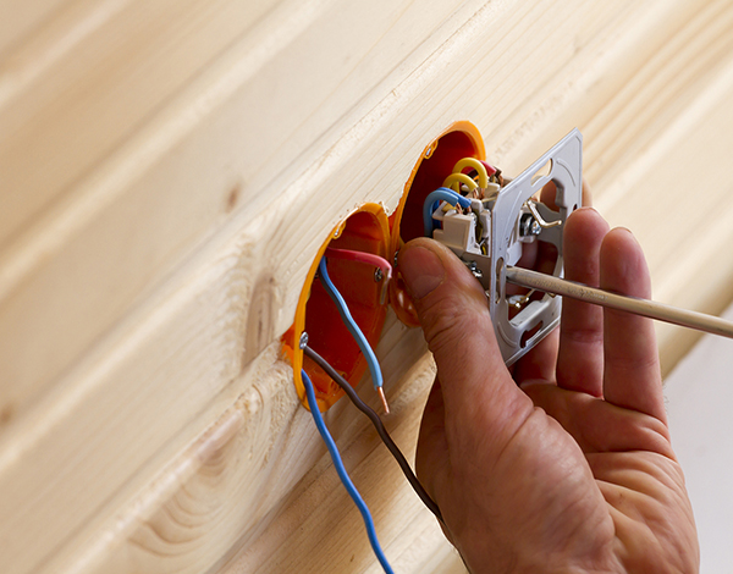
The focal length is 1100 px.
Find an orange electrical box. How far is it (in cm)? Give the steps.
Pixel: (361, 275)
Opposite edges: (297, 390), (463, 121)
Span in pixels = sqrt((463 - 297)**2 + (390 - 121)**2) = 316 px
Real span ~ 11.9 cm
Depth = focal length * real span / span in pixels = 1100 * 11.9 / 316 = 41.4 cm
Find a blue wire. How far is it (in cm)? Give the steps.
Pixel: (351, 324)
Opposite edges: (319, 263), (381, 385)
Span in pixels = sqrt((381 - 319)**2 + (385 - 263)**2) = 137 px
Real span ~ 4.7 cm
Depth = focal length * real span / span in pixels = 1100 * 4.7 / 137 = 37.7 cm
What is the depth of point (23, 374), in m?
0.298
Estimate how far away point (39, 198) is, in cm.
29.1
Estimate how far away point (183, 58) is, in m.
0.308
